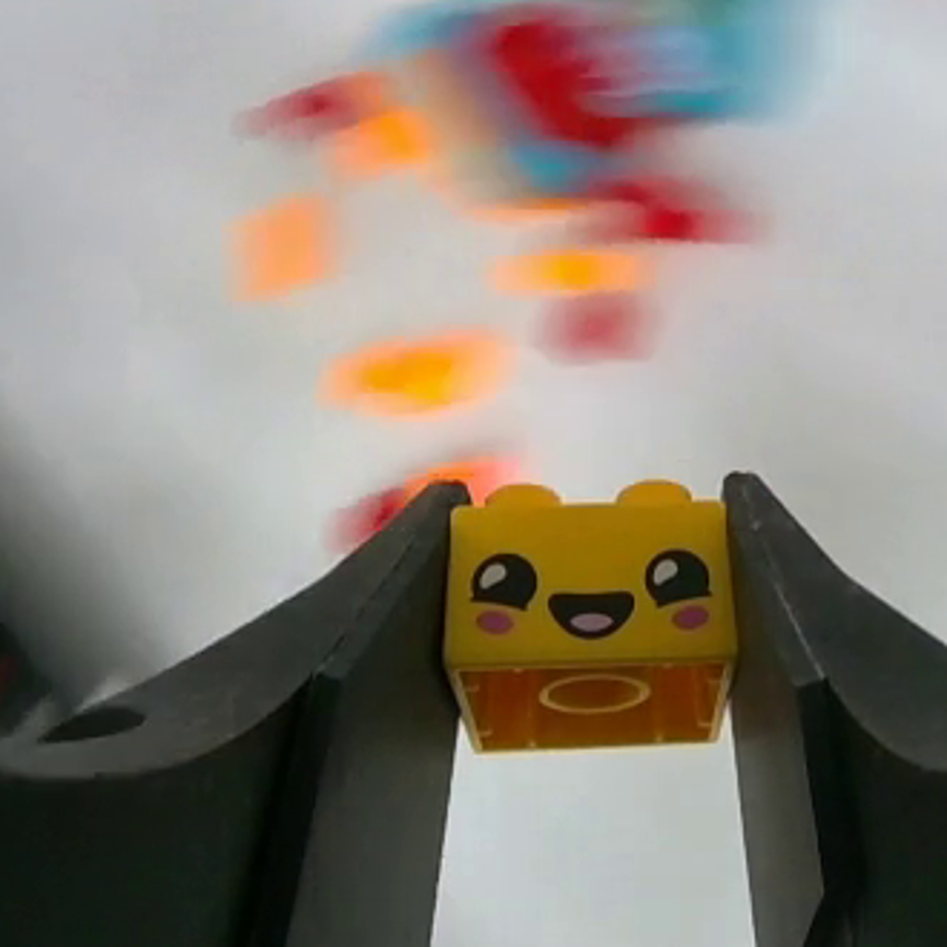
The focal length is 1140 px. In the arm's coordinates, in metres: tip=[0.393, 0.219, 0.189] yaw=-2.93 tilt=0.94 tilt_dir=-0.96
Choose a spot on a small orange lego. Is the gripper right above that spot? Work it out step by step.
Small orange lego: at (592, 612)
Going straight down, the gripper lands at: (920, 406)
Gap right in the picture ~ 0.015 m (as if seen from straight overhead; perspective puts the point's pixel left of the landing spot)
Gap up in the picture ~ -0.006 m
Picture right, in the arm's axes = (cos(yaw), sin(yaw)) = (cos(-2.93), sin(-2.93)) = (-0.978, -0.210)
Picture up, in the arm's axes = (-sin(yaw), cos(yaw)) = (0.210, -0.978)
Move = gap right * picture right + gap up * picture up = 0.015 * (-0.978, -0.210) + (-0.006) * (0.210, -0.978) = (-0.016, 0.003) m
New position = tip + move = (0.393, 0.219) + (-0.016, 0.003) = (0.377, 0.222) m
Distance to move = sqrt((-0.016)**2 + 0.003**2) = 0.016 m
Lined up (within 0.02 m)? 0.016 < 0.02, so yes
